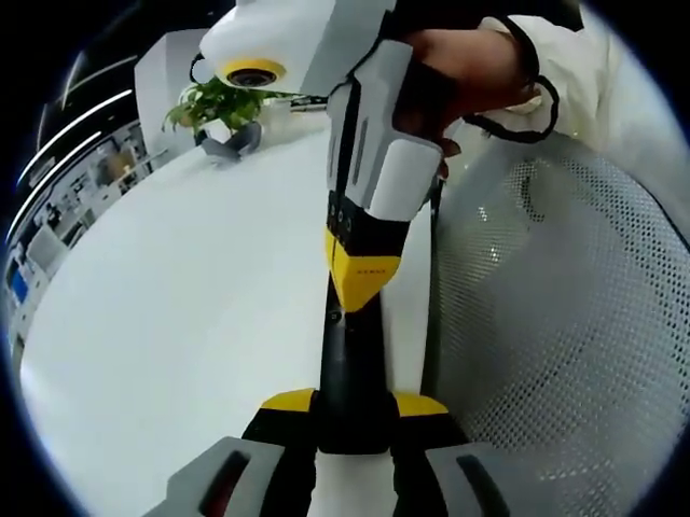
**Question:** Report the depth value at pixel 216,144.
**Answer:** 39.5 cm or so.

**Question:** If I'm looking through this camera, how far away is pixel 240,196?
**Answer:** Somewhere near 30.4 cm.

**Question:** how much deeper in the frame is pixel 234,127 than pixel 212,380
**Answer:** 34.8 cm more distance.

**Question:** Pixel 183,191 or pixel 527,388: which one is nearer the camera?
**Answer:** Pretty sure it's pixel 527,388.

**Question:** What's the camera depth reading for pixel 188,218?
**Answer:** Roughly 27.5 cm.

